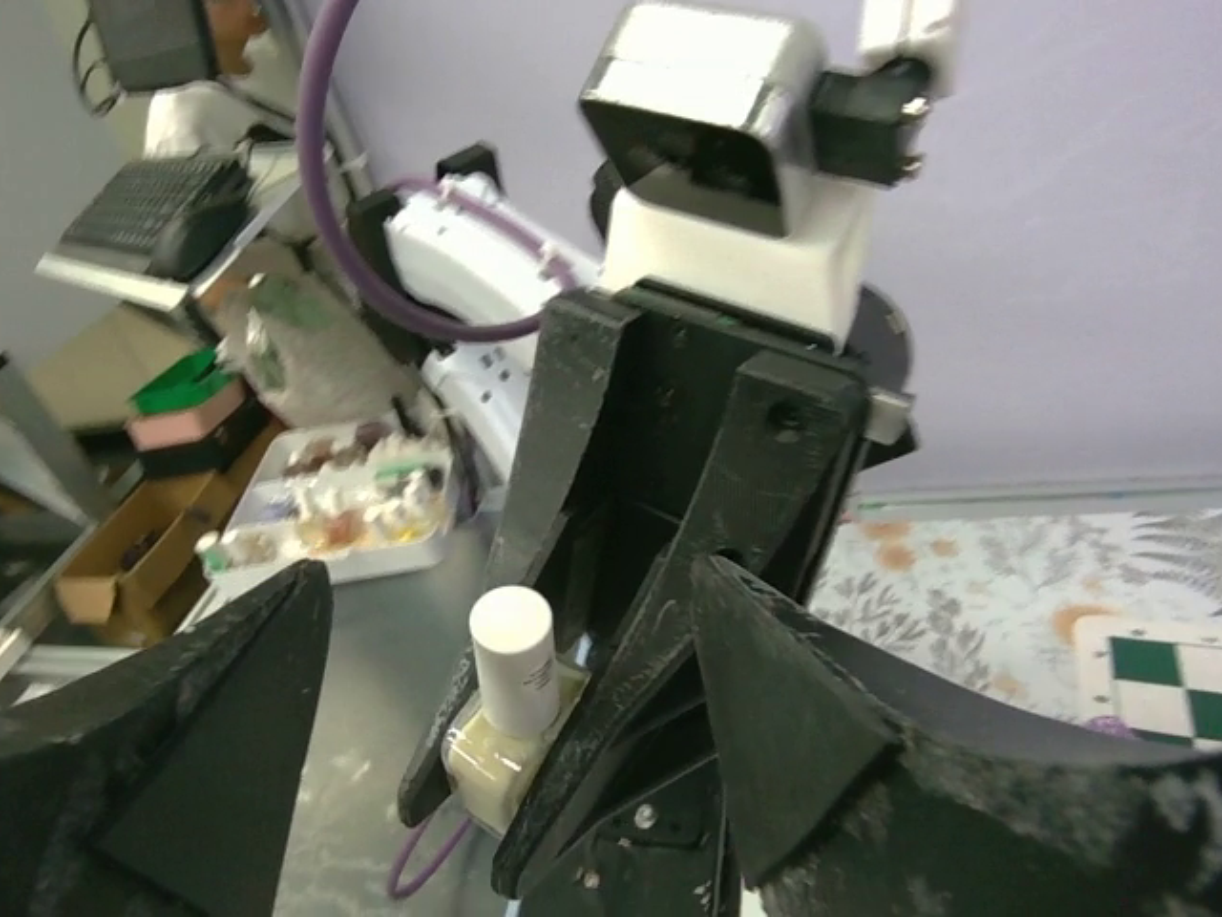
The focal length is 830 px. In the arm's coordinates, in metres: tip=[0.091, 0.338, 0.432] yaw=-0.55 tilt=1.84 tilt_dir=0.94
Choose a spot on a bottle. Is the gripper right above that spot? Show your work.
Bottle: at (508, 725)
Where the gripper would land: (527, 612)
Error right in the image ≈ -0.011 m
Error up in the image ≈ -0.005 m
Image right, in the arm's axes = (cos(yaw), sin(yaw)) = (cos(-0.55), sin(-0.55)) = (0.853, -0.523)
Image up, in the arm's axes = (-sin(yaw), cos(yaw)) = (0.523, 0.853)
Move = error right × image right + error up × image up = -0.011 × (0.853, -0.523) + (-0.005) × (0.523, 0.853) = (-0.012, 0.001) m
Target = tip + move = (0.091, 0.338) + (-0.012, 0.001) = (0.079, 0.339) m
Distance to move = √((-0.012)² + 0.001²) = 0.012 m
Lined up (within 0.02 m)? 0.012 < 0.02, so yes
